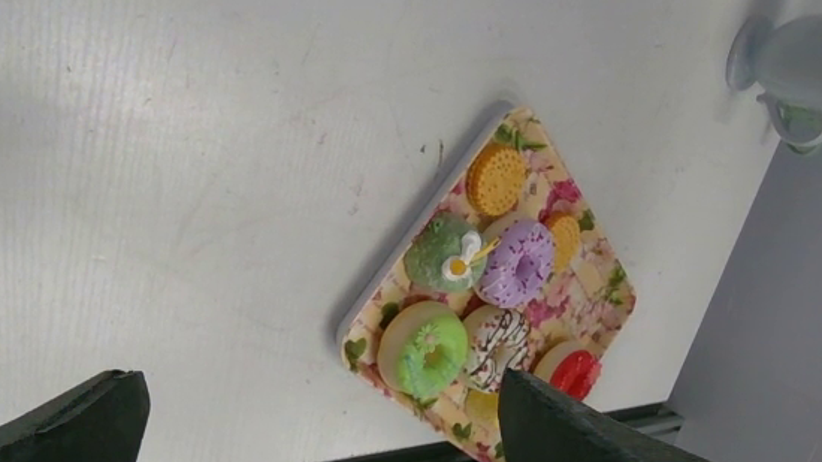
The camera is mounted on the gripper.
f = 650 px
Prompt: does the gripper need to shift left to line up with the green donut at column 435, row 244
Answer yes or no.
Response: No.

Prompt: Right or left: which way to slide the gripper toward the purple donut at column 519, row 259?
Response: Right.

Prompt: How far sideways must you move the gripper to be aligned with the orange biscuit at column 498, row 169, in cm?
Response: 11.8 centimeters right.

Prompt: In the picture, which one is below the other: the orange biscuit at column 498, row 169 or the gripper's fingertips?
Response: The gripper's fingertips.

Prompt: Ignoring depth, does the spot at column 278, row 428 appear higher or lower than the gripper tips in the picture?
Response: Lower.

